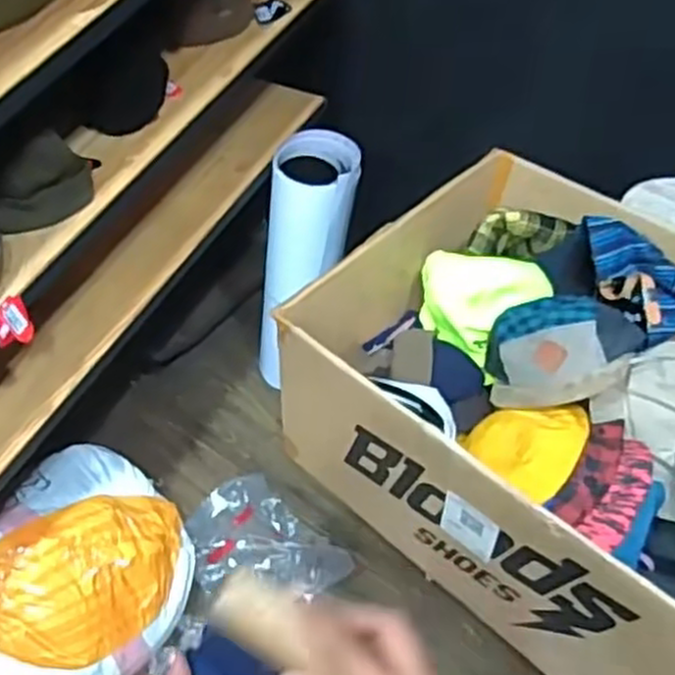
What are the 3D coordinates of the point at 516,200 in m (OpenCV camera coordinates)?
(0.276, -0.211, 1.294)

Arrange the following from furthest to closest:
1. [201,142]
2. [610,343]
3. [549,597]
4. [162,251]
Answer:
[201,142] → [162,251] → [610,343] → [549,597]

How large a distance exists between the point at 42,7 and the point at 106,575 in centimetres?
87.9

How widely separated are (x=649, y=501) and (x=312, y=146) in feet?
2.779

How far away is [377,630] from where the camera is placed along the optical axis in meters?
0.432

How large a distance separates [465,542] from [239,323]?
108.2 cm

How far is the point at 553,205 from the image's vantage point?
50.13 inches

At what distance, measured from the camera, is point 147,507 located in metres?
1.374

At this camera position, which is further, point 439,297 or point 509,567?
point 439,297

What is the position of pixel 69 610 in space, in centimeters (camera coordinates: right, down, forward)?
(-44.9, 45.8, 120.3)

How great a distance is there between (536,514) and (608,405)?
27.9 centimetres

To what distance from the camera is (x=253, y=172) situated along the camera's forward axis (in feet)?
4.670

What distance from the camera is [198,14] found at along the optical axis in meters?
1.187

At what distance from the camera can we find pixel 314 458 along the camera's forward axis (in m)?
1.205

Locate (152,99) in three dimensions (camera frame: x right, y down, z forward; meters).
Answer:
(-0.290, -0.362, 1.198)

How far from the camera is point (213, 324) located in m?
1.957

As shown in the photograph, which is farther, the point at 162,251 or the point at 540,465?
the point at 162,251

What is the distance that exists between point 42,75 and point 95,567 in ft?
2.644

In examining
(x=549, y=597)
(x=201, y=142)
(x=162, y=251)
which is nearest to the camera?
(x=549, y=597)

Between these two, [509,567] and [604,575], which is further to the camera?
[509,567]

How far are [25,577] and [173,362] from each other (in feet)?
2.641

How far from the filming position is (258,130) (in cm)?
148.2

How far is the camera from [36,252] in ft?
3.210
